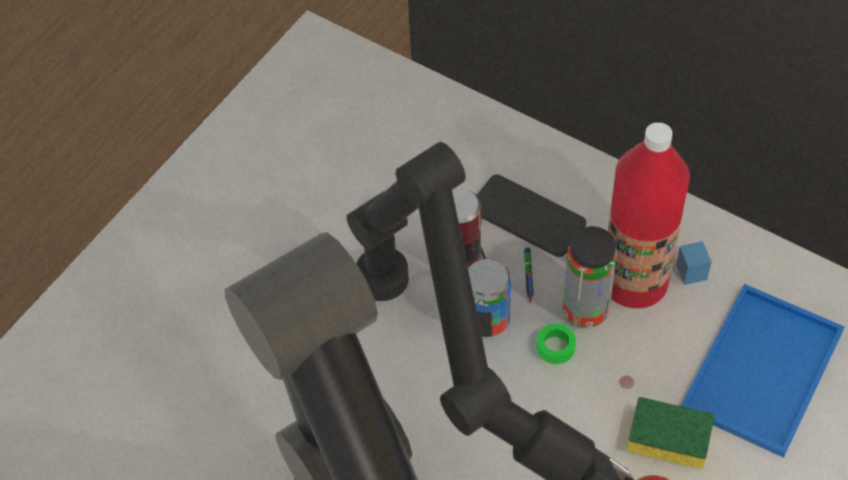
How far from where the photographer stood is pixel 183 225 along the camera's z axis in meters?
2.02

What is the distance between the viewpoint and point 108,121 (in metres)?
3.31

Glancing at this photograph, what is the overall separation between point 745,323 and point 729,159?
53.4cm

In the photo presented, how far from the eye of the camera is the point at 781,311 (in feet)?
6.28

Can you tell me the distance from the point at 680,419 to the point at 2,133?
200.5cm

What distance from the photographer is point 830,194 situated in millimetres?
2300

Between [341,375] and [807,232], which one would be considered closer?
[341,375]

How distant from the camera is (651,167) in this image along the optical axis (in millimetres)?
1714

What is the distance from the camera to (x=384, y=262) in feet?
6.21

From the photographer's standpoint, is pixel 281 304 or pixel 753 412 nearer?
pixel 281 304

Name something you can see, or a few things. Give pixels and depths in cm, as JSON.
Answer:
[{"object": "jar", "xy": [589, 276], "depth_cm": 180.7}]

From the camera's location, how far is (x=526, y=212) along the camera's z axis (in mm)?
2009

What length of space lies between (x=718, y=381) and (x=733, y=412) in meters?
0.05

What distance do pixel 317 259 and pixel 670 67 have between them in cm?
101.0

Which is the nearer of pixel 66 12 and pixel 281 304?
pixel 281 304

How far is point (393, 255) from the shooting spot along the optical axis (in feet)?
6.22

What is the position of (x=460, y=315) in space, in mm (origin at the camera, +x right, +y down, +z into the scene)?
(39, 80, 1575)

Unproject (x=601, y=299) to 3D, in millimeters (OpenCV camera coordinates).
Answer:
(222, 74, 1856)
